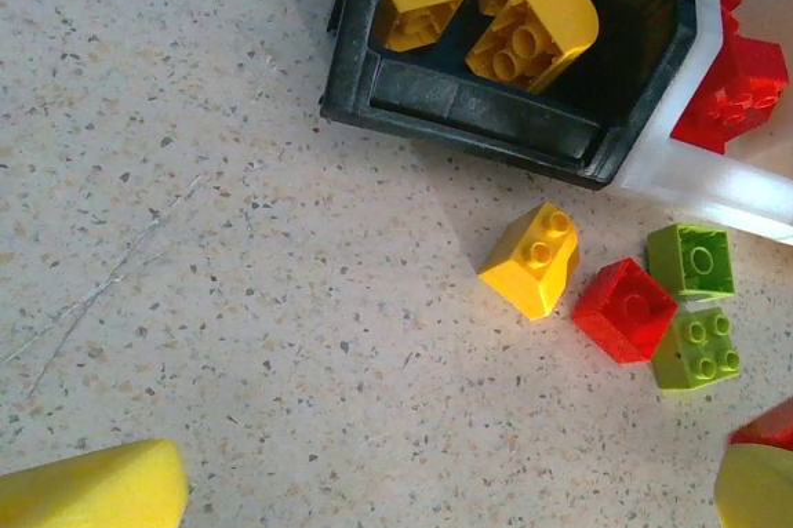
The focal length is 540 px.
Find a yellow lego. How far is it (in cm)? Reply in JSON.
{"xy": [528, 268], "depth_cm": 20.0}
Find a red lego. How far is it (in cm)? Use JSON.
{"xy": [626, 312], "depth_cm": 22.2}
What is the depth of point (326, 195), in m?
0.208
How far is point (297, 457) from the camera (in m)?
0.183
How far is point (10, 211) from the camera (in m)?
0.168
